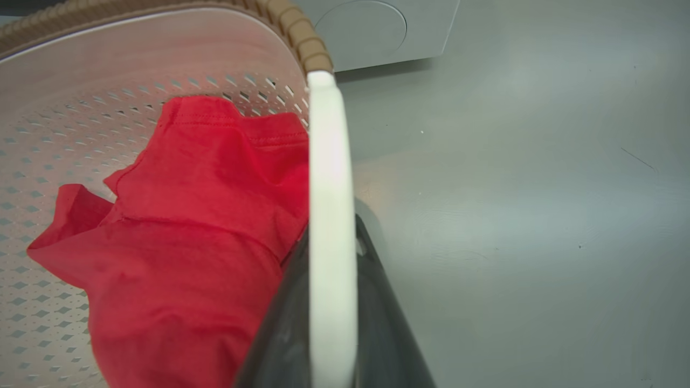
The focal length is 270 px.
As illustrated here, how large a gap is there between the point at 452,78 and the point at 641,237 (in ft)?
0.60

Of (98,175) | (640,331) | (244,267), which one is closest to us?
(244,267)

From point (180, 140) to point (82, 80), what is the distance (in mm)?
84

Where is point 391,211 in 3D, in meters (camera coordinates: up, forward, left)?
(0.003, 0.222, -0.039)

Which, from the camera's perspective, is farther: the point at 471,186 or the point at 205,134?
the point at 471,186

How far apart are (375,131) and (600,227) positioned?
0.18 meters

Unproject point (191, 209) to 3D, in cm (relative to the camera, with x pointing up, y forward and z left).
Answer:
(0.4, 15.2, 8.8)

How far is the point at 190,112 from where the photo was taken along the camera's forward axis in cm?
17.7

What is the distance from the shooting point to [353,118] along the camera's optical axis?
23.4cm

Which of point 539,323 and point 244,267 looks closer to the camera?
point 244,267

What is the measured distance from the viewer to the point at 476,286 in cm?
20.2

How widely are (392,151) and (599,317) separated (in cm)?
19.5

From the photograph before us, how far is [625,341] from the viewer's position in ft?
0.58

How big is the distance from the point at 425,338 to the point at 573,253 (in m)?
0.12

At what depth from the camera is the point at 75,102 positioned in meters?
0.19

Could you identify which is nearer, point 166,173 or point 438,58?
point 166,173

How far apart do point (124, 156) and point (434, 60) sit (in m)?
0.28

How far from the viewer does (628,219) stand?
0.18 meters

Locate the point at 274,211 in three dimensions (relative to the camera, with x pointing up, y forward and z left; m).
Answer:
(0.002, 0.161, 0.042)

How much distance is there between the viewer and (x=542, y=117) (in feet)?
0.66

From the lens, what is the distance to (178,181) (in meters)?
0.16

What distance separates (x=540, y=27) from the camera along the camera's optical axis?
0.21m

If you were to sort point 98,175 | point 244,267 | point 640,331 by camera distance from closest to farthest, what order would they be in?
point 244,267
point 640,331
point 98,175
